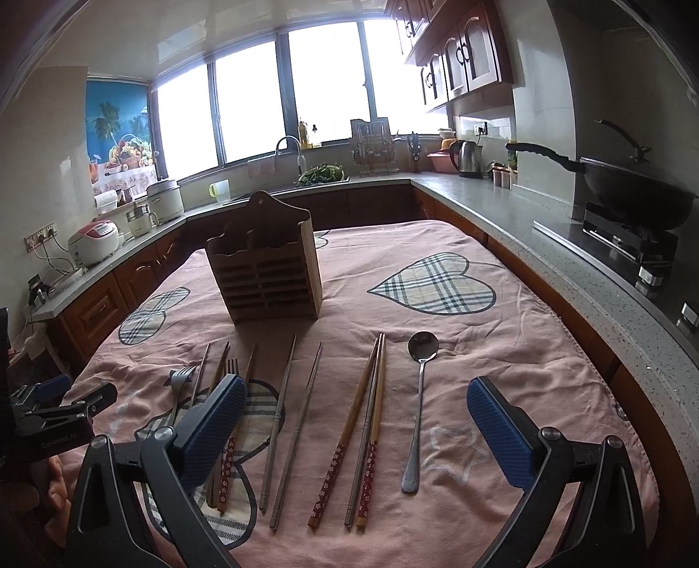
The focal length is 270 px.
the camera and the spot at pixel column 413, row 202 less than 0.67 metres apart? Yes or no? No
Tell me by how much the spot at pixel column 383, row 220 is farther from the camera than the spot at pixel column 378, row 240. Tell me briefly. 0.85 metres.
what is distance of the spot at pixel column 461, row 402 to the camera
Tell me briefly. 0.23 metres, roughly.
Straight-line distance, the spot at pixel column 461, row 402 to the spot at pixel column 325, row 119? Tell me briefly. I'd say 2.25 metres.
Determine whether the spot at pixel column 131, row 247 is positioned farther from the camera than the spot at pixel column 358, row 69. Yes or no? No
how far away is the spot at pixel column 325, row 119 from the camera in this shot
Tell me briefly. 1.82 metres or so.
